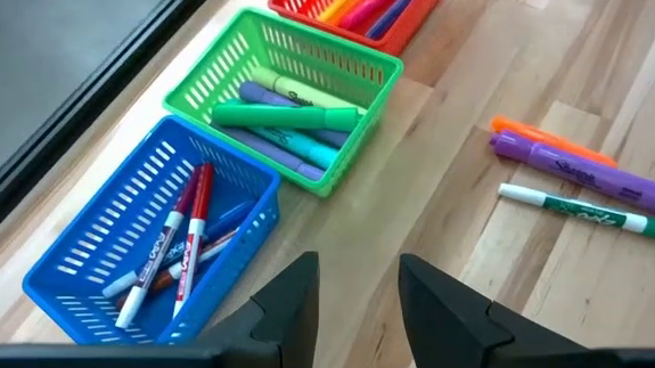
**Question:** From the jaws, how far left or right is the purple highlighter seen at x=586, y=172? Roughly is fine.
**Answer:** 164 millimeters to the right.

**Question:** relative position of the orange highlighter seen at x=551, y=139 wrt fingertips in gripper coords
Roughly is fine.
**Answer:** 151 millimeters to the right / 11 millimeters up / 174 millimeters forward.

**Question:** Along the approach direction, how far must the gripper still advance to reach the blue basket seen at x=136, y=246? Roughly is fine.
**Answer:** 165 millimeters.

**Question:** Is the target, the green marker, left or right of where the fingers are?
**Answer:** Right.

**Question:** Left or right: where is the blue basket relative to the jaws?
**Answer:** Left.

